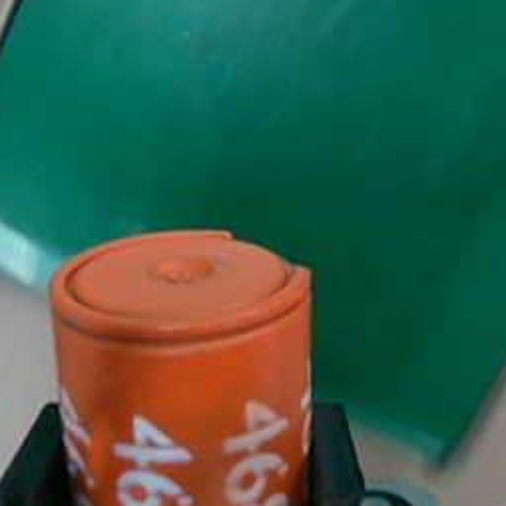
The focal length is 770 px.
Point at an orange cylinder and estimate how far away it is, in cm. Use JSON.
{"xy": [182, 327], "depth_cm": 11.5}
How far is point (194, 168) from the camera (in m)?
0.19
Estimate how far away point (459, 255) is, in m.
0.19
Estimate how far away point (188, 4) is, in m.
0.19
